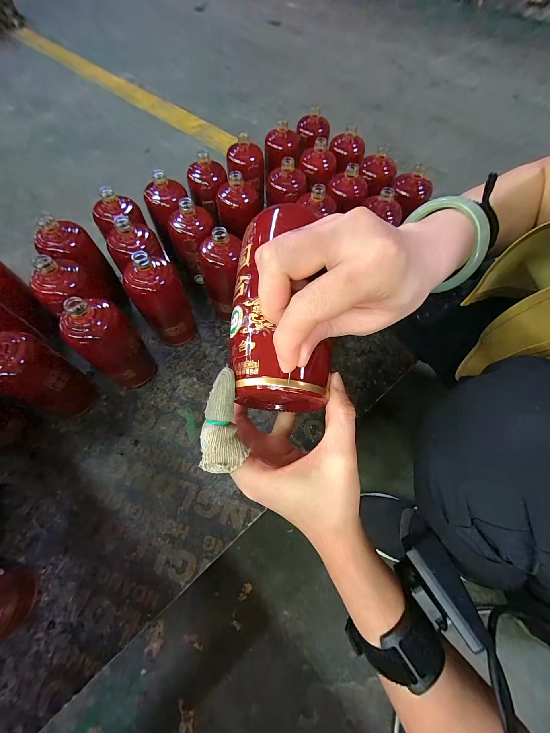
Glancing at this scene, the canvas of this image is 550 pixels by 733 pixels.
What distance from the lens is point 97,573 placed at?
37.3 cm

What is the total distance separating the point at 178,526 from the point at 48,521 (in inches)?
7.68

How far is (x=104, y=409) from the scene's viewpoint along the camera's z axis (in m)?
0.477

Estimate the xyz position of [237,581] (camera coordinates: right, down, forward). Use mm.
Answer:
(-62, 361, 448)

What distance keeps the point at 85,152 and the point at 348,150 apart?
108.7 centimetres

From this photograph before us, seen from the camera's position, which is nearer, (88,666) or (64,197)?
(88,666)

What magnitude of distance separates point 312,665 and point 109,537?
1.175ft

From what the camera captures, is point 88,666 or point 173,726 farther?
point 173,726

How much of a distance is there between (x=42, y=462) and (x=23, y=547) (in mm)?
117

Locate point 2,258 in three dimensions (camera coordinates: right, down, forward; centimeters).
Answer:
(-79.7, -31.5, 78.0)

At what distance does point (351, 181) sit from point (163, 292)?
42.3 centimetres

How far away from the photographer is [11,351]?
0.350m

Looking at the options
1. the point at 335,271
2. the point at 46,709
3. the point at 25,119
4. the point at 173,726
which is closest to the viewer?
the point at 335,271

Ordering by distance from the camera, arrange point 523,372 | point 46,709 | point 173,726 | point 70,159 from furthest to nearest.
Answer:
point 70,159, point 173,726, point 46,709, point 523,372

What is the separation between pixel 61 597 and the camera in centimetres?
36.1

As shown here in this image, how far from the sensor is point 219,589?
0.440 meters

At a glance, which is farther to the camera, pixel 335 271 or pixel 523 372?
pixel 523 372

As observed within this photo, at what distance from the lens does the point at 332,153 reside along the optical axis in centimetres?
59.8

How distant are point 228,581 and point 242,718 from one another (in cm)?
15.7

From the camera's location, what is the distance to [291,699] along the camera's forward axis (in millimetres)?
385

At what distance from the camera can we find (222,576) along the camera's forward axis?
448 mm

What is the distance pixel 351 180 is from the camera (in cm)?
52.4

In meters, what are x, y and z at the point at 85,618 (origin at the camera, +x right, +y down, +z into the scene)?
(-0.251, 0.334, 0.353)
